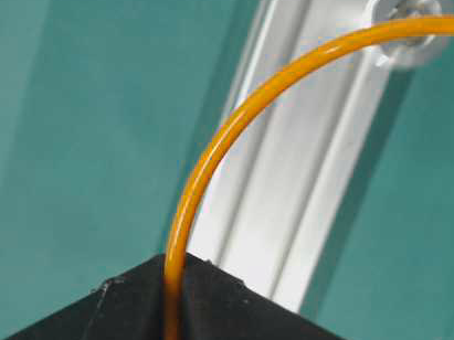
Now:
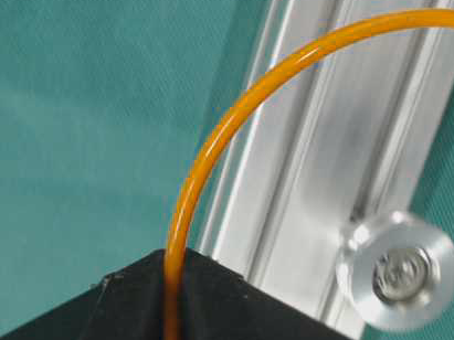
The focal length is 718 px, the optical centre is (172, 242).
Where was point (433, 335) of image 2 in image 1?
[433, 120]
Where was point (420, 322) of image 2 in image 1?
[424, 52]
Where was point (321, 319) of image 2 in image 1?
[344, 83]
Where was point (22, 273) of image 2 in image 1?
[102, 48]
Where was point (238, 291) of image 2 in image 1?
on the gripper
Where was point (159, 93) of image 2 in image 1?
out of view
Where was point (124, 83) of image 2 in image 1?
out of view
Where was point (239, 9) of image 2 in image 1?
out of view
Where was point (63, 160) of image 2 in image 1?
out of view
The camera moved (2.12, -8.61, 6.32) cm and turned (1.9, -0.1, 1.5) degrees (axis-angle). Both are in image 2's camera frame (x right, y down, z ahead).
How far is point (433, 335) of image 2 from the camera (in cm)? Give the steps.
In image 1: (433, 120)
Lens distortion: small
Corrected for the turn = (433, 120) rotated by (-1.9, 0.1, -1.5) degrees = (430, 138)
Disparity in y = 138 - 335 = -197 px
Pixels from centre = 138 - 242 = -104 px
Depth = (focal length * move down - pixels from centre * move ahead) / disparity = (718 * (-8.61) - (-104) * 6.32) / (-197) = (-6181.98 - (-657.28)) / (-197) = -5524.7 / (-197) = 28.0 cm
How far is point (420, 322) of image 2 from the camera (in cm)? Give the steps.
In image 1: (424, 52)
Lens distortion: small
Corrected for the turn = (424, 52) rotated by (-1.9, 0.1, -1.5) degrees = (419, 71)
Disparity in y = 71 - 322 = -251 px
Pixels from centre = 71 - 242 = -171 px
Depth = (focal length * move down - pixels from centre * move ahead) / disparity = (718 * (-8.61) - (-171) * 6.32) / (-251) = (-6181.98 - (-1080.72)) / (-251) = -5101.26 / (-251) = 20.3 cm
